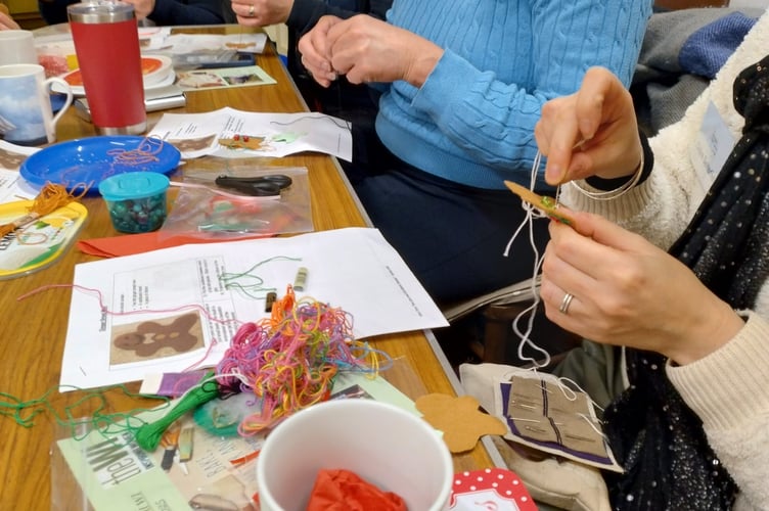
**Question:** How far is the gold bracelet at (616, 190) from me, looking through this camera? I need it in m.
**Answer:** Looks like 0.898m.

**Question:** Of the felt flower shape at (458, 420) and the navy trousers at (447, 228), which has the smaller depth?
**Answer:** The felt flower shape is closest.

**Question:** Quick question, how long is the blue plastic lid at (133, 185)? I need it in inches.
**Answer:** Roughly 2.5in at its longest.

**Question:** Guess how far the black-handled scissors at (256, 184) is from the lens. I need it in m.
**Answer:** I'd say 0.958m.

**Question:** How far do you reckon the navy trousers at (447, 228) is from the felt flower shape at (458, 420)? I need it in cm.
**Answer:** Roughly 40.7cm in a straight line.

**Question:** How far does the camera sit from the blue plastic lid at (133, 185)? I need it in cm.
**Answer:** 87.5cm or so.

